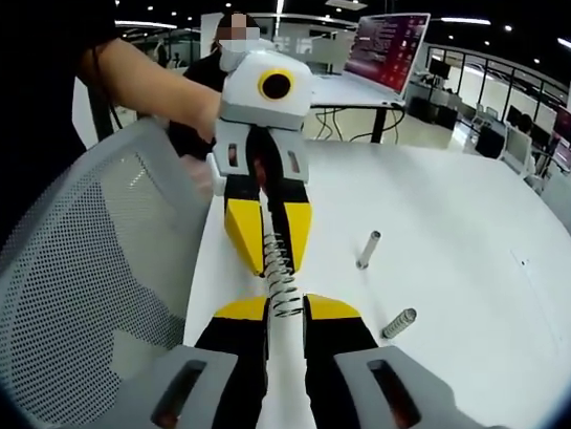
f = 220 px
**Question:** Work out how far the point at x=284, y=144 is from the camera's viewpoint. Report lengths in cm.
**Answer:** 18.3

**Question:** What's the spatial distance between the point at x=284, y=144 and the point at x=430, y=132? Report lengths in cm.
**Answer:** 454.6

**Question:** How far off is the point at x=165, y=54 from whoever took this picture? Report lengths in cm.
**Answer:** 392.4

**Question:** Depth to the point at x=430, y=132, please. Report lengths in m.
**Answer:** 3.437

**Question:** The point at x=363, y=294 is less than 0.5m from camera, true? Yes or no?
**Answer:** yes

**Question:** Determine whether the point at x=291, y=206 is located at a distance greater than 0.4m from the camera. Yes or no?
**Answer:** no

